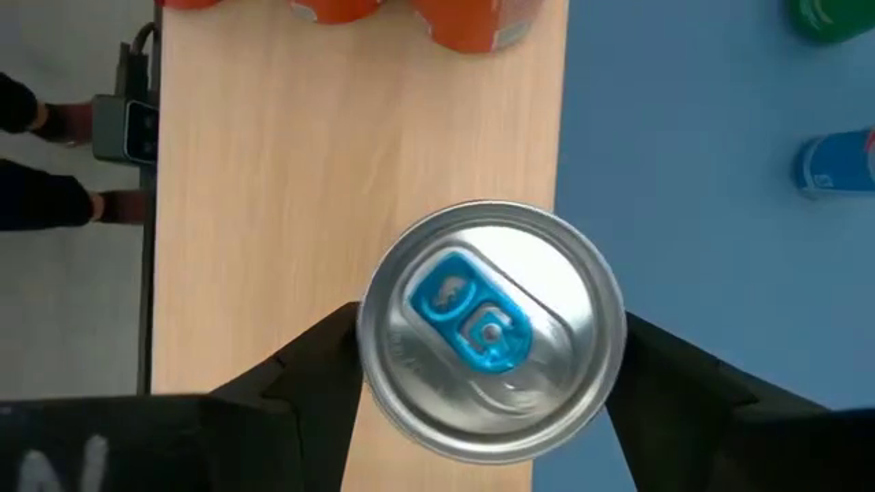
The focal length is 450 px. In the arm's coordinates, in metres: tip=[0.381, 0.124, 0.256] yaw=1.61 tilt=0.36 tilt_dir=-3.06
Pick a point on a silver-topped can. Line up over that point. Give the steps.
Silver-topped can: at (488, 325)
Spot straight below the gripper: (485, 325)
Error right in the picture ≈ -0.002 m
Error up in the picture ≈ 0.004 m
Picture right, in the arm's axes = (cos(yaw), sin(yaw)) = (cos(1.61), sin(1.61)) = (-0.039, 0.999)
Picture up, in the arm's axes = (-sin(yaw), cos(yaw)) = (-0.999, -0.039)
Move = error right * picture right + error up * picture up = -0.002 * (-0.039, 0.999) + 0.004 * (-0.999, -0.039) = (-0.004, -0.002) m
Target = tip + move = (0.381, 0.124) + (-0.004, -0.002) = (0.377, 0.122) m
Length of the move = sqrt((-0.004)^2 + (-0.002)^2) = 0.004 m
Lined up already (within 0.02 m)? 0.004 < 0.02, so yes
